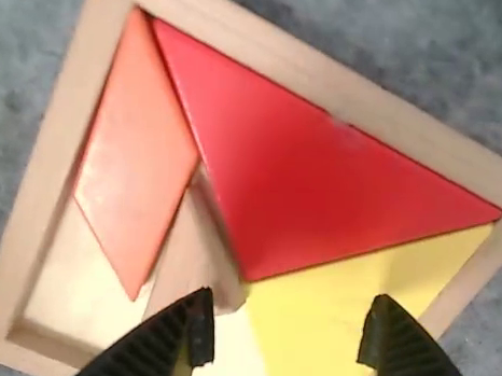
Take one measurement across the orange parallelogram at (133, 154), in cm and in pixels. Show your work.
Physical span ≈ 2.8 cm
Edge pixels: (89, 140), (192, 174)
Span in the image = √((192 - 89)² + (174 - 140)²) = 108 px
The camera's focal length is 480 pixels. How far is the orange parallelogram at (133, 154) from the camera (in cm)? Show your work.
Distance from the camera = focal length × physical span / span in the image = 480 × 2.8 / 108 = 12.4 cm
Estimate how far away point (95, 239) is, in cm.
14.1
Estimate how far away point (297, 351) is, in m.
0.152
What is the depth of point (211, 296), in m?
0.128
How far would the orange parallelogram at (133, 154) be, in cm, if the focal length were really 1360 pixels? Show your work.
Distance from the camera = focal length × physical span / span in the image = 1360 × 2.8 / 108 = 35.3 cm
